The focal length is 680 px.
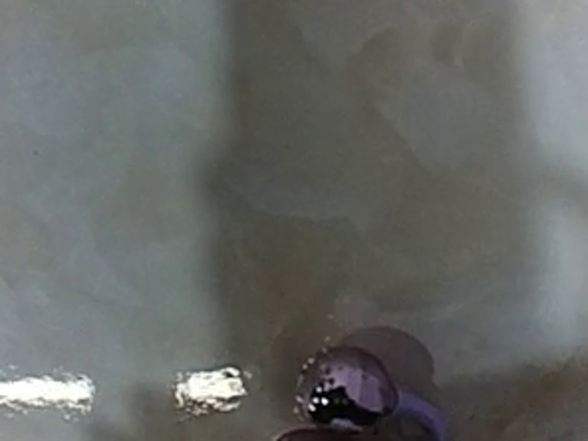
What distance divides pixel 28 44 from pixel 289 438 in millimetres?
70

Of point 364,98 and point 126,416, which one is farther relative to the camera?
point 126,416

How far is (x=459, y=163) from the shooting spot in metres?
0.084

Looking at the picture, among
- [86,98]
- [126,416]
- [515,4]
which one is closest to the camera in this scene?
[515,4]

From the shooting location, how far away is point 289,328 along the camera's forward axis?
101mm

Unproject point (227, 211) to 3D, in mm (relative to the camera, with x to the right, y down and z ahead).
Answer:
(-9, -1, 96)

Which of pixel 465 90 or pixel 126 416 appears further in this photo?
pixel 126 416

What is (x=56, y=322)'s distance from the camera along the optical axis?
11.5 cm

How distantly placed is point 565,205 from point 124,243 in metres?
0.065

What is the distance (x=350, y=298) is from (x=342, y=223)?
1.2cm

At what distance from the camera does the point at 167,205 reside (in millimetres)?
99

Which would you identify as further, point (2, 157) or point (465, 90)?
point (2, 157)

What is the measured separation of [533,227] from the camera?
3.32 inches

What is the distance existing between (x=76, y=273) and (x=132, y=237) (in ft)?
0.047

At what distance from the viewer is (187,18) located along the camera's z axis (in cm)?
8.7

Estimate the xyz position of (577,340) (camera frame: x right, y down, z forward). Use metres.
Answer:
(0.039, 0.017, 0.088)

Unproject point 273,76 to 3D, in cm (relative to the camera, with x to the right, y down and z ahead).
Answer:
(-0.3, -1.9, 8.7)

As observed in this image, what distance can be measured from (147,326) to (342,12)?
5.9 cm

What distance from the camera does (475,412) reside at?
0.318ft

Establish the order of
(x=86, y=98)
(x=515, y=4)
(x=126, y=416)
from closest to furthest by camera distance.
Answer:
(x=515, y=4)
(x=86, y=98)
(x=126, y=416)

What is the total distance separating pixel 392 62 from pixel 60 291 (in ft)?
0.224

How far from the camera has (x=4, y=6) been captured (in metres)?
0.095

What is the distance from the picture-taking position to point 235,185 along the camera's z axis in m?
0.094
